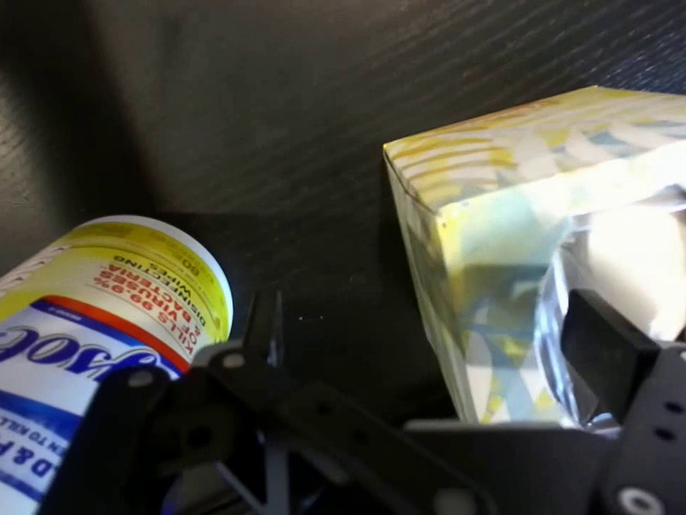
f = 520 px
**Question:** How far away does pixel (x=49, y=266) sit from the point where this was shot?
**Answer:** 204 mm

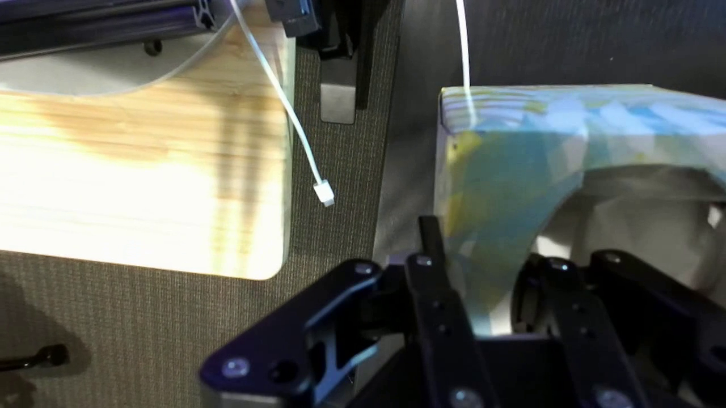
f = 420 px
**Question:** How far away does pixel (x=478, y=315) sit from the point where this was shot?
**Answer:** 133 mm

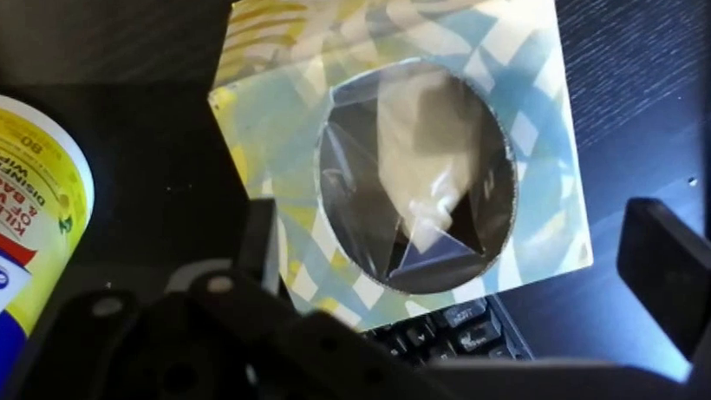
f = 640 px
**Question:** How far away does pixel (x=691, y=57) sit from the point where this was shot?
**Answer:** 351 mm

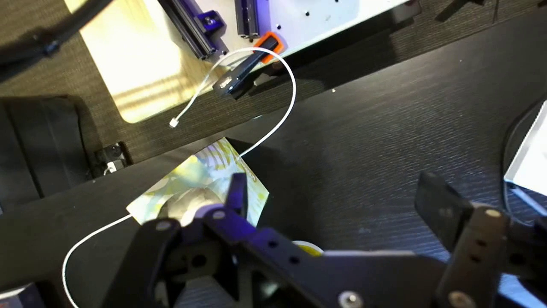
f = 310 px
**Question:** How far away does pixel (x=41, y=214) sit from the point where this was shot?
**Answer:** 552 mm

